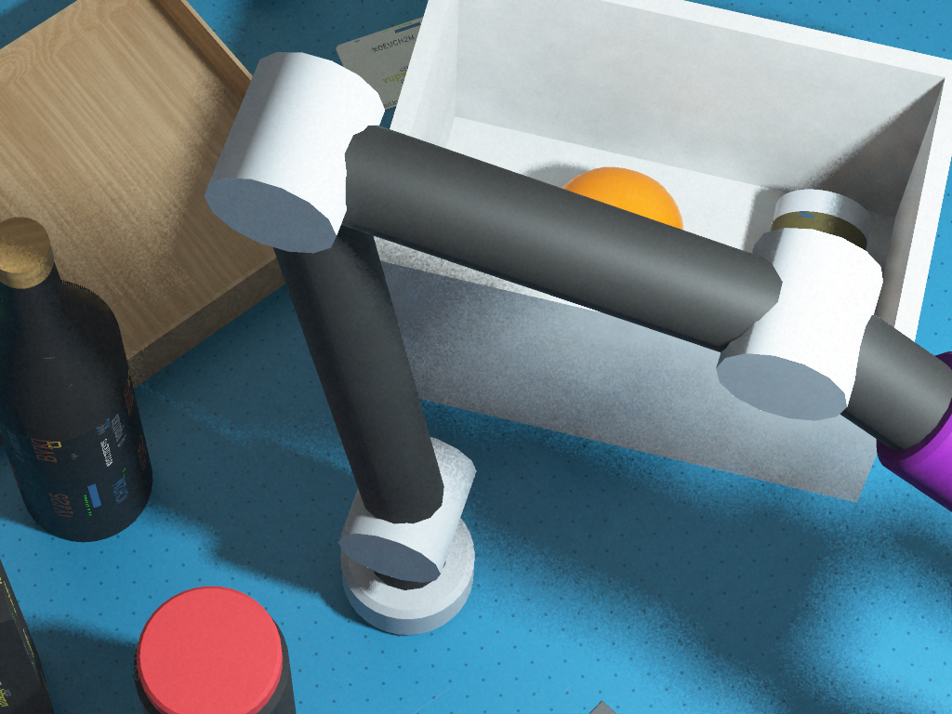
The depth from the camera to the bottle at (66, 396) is 136 centimeters.
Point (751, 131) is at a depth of 158 centimeters.
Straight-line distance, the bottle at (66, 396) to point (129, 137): 32 centimeters.
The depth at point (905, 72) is 149 centimeters.
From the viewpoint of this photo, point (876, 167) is 159 centimeters away.
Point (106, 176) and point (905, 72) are 49 centimeters apart.
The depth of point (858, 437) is 148 centimeters.
